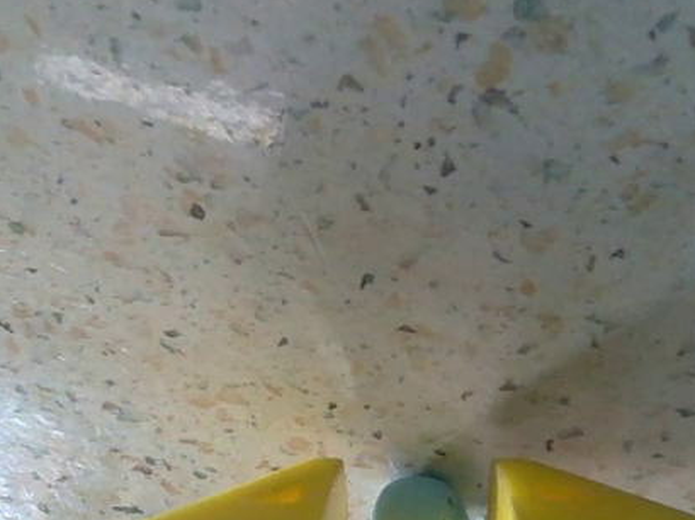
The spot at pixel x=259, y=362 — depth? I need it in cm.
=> 9.5 cm
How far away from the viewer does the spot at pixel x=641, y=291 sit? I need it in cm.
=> 7.6 cm
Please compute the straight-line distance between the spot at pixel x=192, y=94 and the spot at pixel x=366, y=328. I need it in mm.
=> 36 mm
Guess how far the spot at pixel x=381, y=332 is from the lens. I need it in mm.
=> 88 mm
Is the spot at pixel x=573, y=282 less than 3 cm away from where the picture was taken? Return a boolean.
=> false
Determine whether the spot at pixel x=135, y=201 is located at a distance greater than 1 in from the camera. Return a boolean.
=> true
